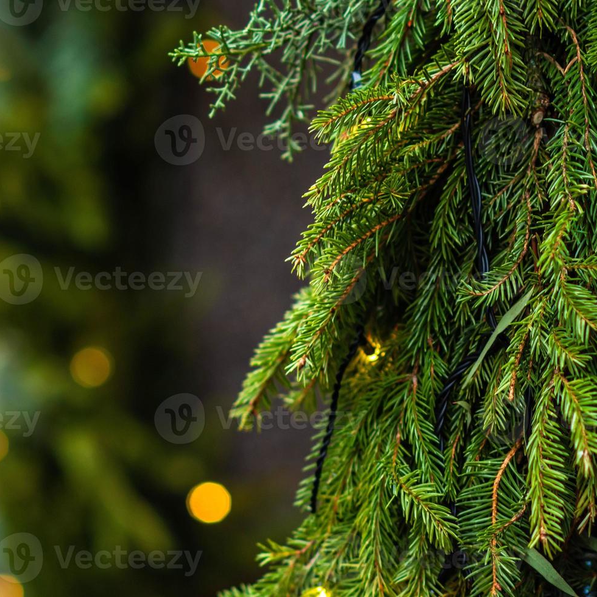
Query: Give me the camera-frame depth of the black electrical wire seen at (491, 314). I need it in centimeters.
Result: 47.4 cm
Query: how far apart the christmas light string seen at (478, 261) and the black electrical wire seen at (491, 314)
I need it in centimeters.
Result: 2.8 cm
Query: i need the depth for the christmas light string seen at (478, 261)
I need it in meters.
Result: 0.483 m
